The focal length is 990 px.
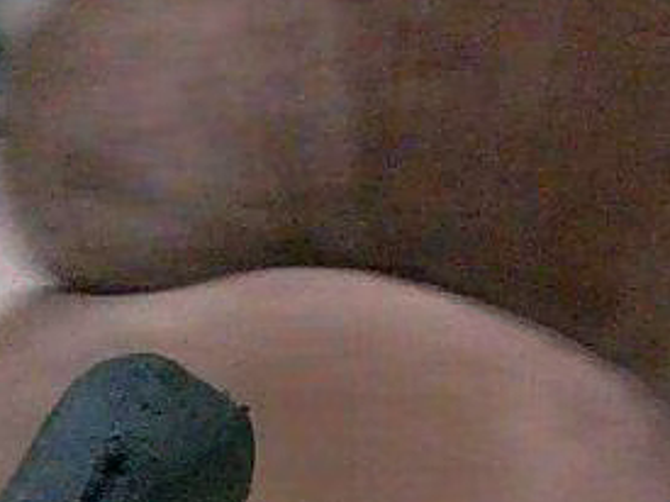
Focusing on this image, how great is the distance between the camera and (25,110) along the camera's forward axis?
924 mm

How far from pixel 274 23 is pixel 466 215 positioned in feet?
0.81

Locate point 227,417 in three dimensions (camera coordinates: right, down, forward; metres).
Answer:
(-0.010, 0.016, 0.095)

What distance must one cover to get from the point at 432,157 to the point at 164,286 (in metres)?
0.28

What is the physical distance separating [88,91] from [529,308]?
1.410 feet

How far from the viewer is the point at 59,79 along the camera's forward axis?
91.9 cm

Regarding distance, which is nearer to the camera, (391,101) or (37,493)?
(37,493)

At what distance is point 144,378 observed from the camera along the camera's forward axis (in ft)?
0.31

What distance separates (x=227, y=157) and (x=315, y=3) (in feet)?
0.53

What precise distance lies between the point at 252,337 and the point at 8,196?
0.860 ft

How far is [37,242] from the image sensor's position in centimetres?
95.7

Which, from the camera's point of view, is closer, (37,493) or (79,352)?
(37,493)

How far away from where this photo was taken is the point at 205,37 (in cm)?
93.7

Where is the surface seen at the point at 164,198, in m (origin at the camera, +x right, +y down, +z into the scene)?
(-0.152, -0.046, 0.950)

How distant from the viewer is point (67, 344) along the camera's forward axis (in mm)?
880

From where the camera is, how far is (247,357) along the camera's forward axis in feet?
2.74

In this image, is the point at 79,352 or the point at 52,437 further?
the point at 79,352

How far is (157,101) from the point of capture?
3.057 ft

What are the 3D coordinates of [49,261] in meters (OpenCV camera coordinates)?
(-0.256, 0.013, 0.965)

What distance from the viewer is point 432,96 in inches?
35.48

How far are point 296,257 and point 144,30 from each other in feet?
0.81
